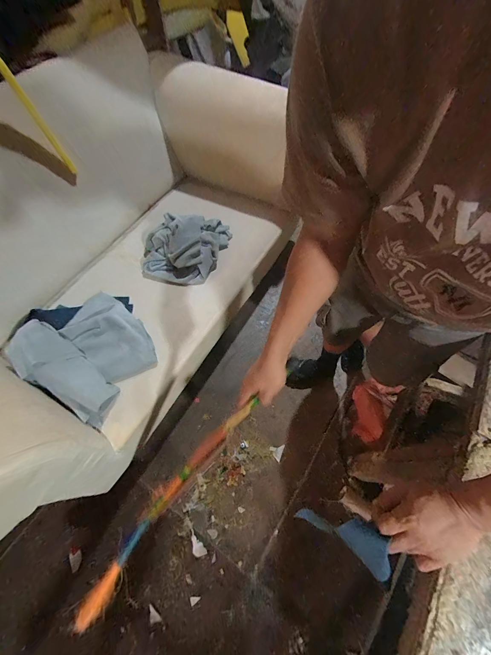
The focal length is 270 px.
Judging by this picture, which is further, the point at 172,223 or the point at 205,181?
the point at 205,181

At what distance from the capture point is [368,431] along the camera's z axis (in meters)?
1.011

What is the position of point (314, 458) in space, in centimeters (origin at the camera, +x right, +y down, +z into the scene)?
(27.2, 51.4, 105.5)

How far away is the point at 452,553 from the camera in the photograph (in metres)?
0.337

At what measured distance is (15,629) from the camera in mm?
848

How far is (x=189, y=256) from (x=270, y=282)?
475 mm

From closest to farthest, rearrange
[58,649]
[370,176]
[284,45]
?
[370,176] < [58,649] < [284,45]

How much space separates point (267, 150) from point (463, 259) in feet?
5.100

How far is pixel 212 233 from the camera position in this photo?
3.724 ft

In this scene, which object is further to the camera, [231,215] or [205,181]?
[205,181]

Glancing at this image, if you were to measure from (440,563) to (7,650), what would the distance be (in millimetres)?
1294

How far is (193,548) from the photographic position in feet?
3.006

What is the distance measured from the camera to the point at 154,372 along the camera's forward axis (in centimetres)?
94.3

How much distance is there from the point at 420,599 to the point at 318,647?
0.745m

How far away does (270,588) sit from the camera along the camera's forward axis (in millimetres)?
882

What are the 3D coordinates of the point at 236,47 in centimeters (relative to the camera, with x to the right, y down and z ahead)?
(-6.1, -195.7, 188.3)

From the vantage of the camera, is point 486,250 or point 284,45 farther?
point 284,45

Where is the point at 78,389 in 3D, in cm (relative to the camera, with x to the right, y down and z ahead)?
(-53.1, 19.7, 85.5)

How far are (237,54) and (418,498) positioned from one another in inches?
107.00

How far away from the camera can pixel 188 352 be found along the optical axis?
0.977 metres

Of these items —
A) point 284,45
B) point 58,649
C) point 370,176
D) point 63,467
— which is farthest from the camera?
point 284,45

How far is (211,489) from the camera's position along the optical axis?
3.297 ft

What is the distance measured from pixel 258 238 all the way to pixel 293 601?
1.331m
